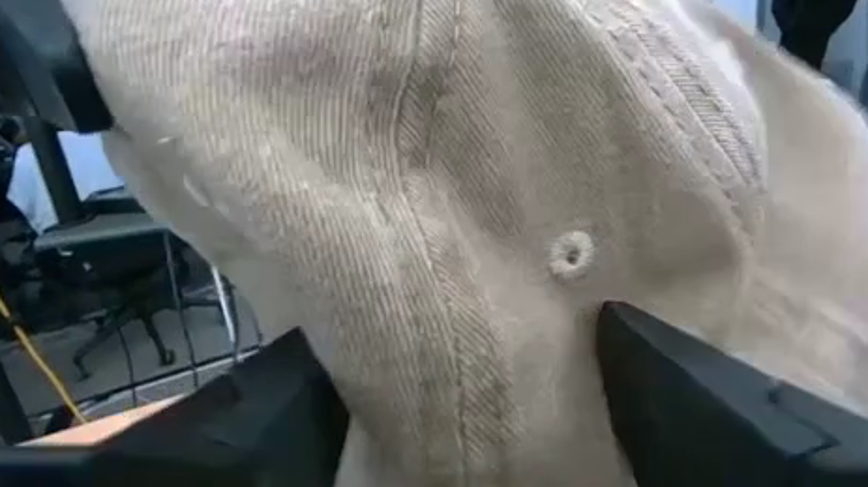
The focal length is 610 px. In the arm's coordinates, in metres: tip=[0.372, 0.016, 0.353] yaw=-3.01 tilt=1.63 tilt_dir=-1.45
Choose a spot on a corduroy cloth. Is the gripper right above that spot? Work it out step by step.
Corduroy cloth: pixel (443, 214)
Spot straight below the gripper: (485, 325)
Error right in the picture ≈ -0.004 m
Error up in the picture ≈ -0.014 m, ignoring height (the point only appears above the landing spot because of the viewpoint)
Picture right, in the arm's axes = (cos(yaw), sin(yaw)) = (cos(-3.01), sin(-3.01)) = (-0.991, -0.131)
Picture up, in the arm's axes = (-sin(yaw), cos(yaw)) = (0.131, -0.991)
Move = error right × picture right + error up × picture up = -0.004 × (-0.991, -0.131) + (-0.014) × (0.131, -0.991) = (0.002, 0.014) m
Target = tip + move = (0.372, 0.016) + (0.002, 0.014) = (0.374, 0.030) m
Length of the move = √(0.002² + 0.014²) = 0.014 m
Lined up (within 0.02 m)? 0.014 < 0.02, so yes
